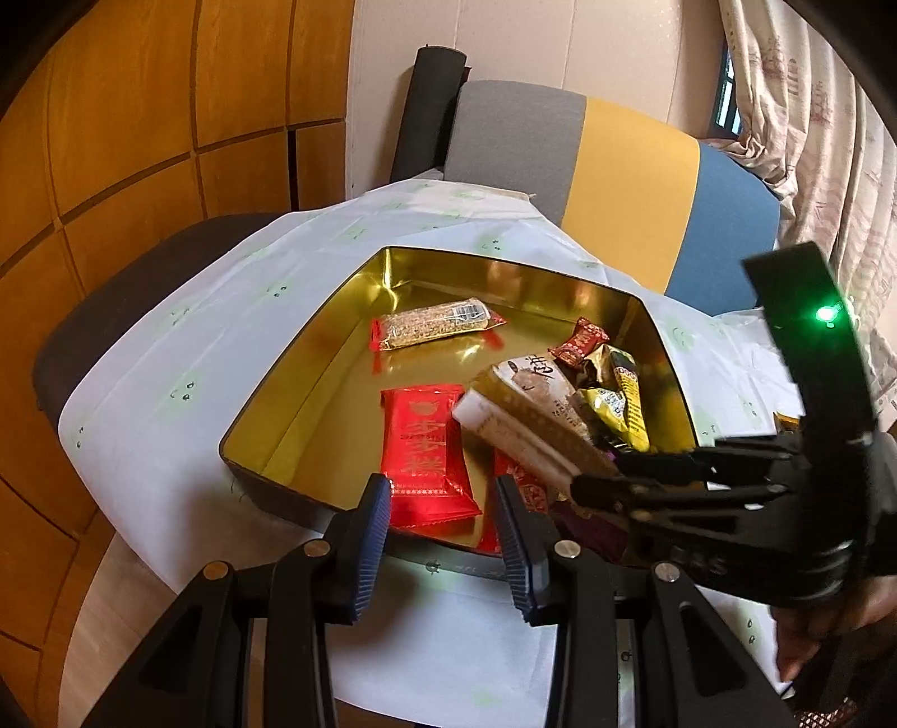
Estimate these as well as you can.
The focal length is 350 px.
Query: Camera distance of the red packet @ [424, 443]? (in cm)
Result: 21.2 cm.
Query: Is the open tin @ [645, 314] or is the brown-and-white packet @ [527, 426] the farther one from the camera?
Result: The open tin.
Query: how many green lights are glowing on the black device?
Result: one
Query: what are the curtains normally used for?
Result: covering a window
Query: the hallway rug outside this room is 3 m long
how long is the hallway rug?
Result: 3 m
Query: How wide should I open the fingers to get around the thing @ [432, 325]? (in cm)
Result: 3.0 cm.
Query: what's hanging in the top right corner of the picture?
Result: a patterned curtain
